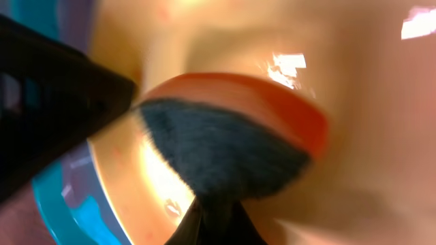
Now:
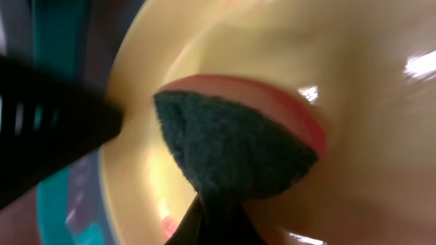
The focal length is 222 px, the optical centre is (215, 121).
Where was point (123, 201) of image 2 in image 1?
[111, 168]
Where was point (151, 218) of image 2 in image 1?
[139, 183]
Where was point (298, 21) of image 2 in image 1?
out of view
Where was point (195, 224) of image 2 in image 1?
on the gripper
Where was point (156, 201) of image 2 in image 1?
[143, 166]
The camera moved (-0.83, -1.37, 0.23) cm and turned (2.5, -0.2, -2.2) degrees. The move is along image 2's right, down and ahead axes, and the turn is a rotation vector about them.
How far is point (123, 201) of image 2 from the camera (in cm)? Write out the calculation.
In image 1: (111, 168)
Lens distortion: small
Without the rotation = (111, 168) rotated by (-2.5, 0.2, 2.2) degrees = (109, 174)
Shift in y = 174 - 201 = -27 px
Pixels from centre = 174 - 121 = 53 px
Depth = (focal length · move down - pixels from centre · move ahead) / shift = (222 · (-1.37) - 53 · 0.23) / (-27) = (-304.14 - 12.19) / (-27) = -316.33 / (-27) = 11.7 cm
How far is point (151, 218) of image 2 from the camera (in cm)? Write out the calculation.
In image 1: (139, 183)
Lens distortion: small
Without the rotation = (139, 183) rotated by (-2.5, 0.2, 2.2) degrees = (136, 190)
Shift in y = 190 - 218 = -28 px
Pixels from centre = 190 - 121 = 69 px
Depth = (focal length · move down - pixels from centre · move ahead) / shift = (222 · (-1.37) - 69 · 0.23) / (-28) = (-304.14 - 15.87) / (-28) = -320.01 / (-28) = 11.4 cm
